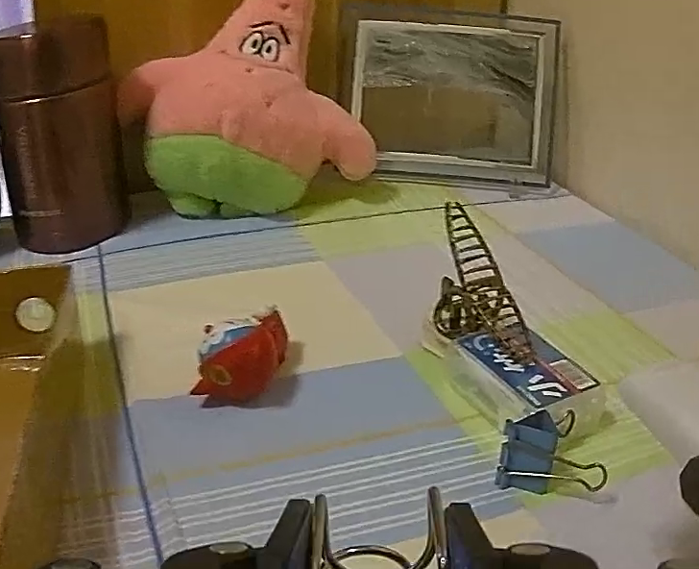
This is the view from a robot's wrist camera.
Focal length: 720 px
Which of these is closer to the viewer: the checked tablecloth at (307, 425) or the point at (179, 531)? point at (179, 531)
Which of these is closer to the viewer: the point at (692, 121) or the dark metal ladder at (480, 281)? dark metal ladder at (480, 281)
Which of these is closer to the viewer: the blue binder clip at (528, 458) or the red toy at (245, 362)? blue binder clip
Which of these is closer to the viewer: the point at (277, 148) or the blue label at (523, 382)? blue label at (523, 382)
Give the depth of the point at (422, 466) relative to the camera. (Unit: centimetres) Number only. 35.9
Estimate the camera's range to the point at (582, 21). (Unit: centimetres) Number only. 65.4
